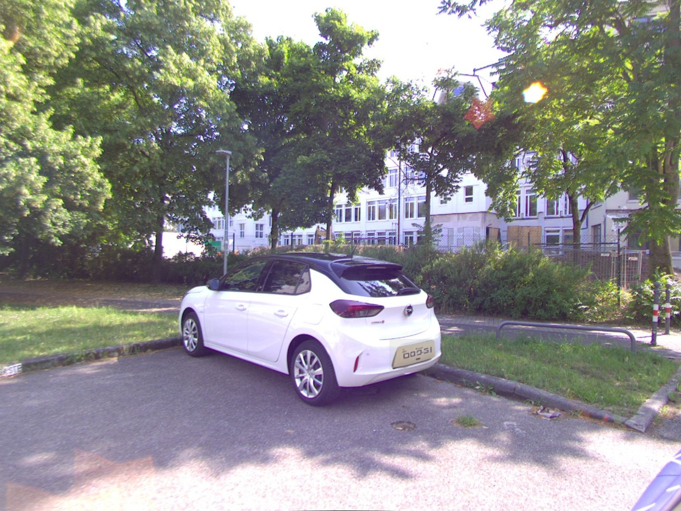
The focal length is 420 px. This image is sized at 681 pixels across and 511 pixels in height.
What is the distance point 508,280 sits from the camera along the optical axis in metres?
10.8

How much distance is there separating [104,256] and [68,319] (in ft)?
40.9

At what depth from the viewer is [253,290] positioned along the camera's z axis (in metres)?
4.80

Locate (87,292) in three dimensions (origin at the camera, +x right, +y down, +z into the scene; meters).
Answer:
(-8.87, 1.25, 14.97)

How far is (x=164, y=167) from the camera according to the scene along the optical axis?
1469cm

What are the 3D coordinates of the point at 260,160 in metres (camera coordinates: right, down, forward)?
(-3.12, -3.57, 16.50)

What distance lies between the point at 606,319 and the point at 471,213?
35061 mm

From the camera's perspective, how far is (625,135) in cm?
873

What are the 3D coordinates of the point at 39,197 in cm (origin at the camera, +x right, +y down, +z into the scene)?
(-683, -126, 967)

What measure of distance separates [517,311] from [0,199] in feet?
38.3

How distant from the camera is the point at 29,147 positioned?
9243 mm

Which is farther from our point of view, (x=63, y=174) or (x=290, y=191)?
(x=290, y=191)

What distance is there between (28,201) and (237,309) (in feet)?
25.0

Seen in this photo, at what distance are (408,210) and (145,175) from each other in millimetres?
42654

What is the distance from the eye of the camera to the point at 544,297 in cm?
1021

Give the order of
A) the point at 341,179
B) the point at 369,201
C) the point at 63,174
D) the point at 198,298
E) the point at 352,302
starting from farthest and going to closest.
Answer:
the point at 369,201 → the point at 341,179 → the point at 63,174 → the point at 198,298 → the point at 352,302

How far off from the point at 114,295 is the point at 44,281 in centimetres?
787

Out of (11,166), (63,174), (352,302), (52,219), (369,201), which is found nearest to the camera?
(352,302)

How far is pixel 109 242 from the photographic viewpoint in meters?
21.7

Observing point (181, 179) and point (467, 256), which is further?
point (181, 179)

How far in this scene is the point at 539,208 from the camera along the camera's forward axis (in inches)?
1646

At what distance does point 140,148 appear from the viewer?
44.9ft

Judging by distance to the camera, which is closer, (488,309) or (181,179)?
(488,309)
